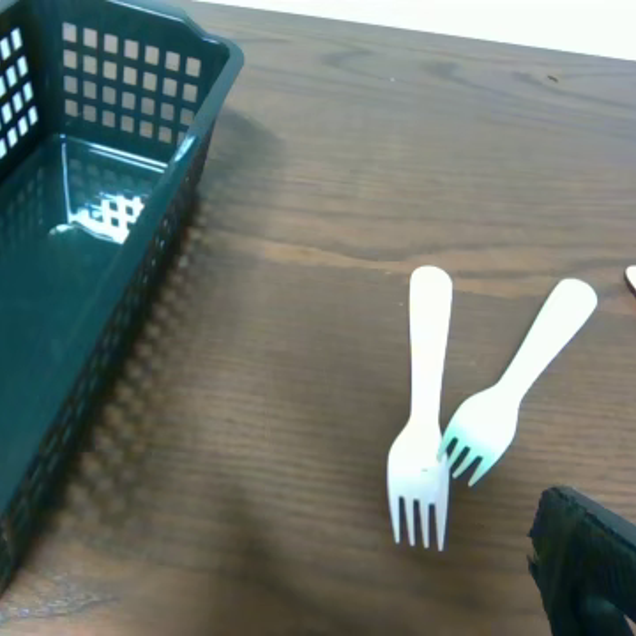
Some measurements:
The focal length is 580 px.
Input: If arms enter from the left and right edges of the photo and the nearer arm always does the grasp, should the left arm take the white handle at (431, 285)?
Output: no
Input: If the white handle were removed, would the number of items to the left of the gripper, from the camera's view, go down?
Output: no
